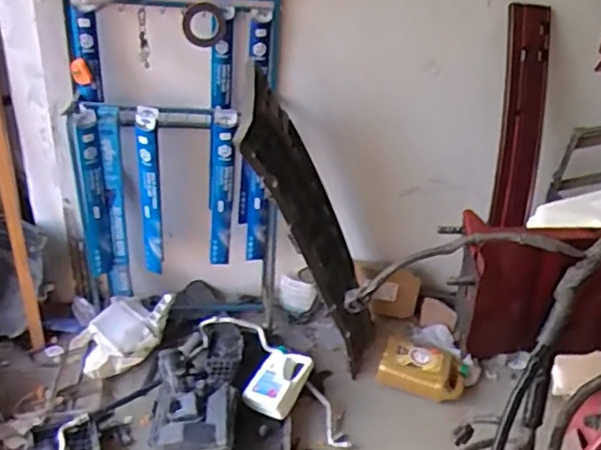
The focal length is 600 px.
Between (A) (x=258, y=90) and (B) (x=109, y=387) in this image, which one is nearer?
(A) (x=258, y=90)

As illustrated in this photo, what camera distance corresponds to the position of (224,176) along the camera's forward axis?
1.77 m

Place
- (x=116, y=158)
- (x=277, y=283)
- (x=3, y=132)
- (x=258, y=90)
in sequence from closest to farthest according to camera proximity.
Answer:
(x=258, y=90)
(x=116, y=158)
(x=3, y=132)
(x=277, y=283)

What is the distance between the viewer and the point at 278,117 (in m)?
1.60

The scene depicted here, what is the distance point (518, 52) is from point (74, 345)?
1.63 m

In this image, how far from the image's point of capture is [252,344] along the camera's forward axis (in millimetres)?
1949

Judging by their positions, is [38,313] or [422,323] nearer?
[38,313]

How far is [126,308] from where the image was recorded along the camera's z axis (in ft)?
6.42

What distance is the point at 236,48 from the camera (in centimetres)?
163.4

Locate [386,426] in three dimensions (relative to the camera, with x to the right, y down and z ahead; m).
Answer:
(0.262, 0.617, 1.843)

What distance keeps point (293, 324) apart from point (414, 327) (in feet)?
1.44

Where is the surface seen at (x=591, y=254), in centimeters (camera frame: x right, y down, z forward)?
(23.0, 2.3, 47.3)

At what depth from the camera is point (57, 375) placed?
191.2cm

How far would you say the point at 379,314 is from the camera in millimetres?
2319

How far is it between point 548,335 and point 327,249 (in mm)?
1299

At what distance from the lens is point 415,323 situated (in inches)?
89.60

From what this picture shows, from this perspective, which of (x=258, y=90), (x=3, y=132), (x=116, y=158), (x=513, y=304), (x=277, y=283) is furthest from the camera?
(x=277, y=283)

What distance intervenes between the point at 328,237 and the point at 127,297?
0.73 meters

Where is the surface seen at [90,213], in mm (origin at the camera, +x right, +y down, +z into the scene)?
(-595, -32, 1718)

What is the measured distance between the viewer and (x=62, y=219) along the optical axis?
1.93m

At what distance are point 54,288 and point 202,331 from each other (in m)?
0.49

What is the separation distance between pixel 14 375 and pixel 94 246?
1.703ft
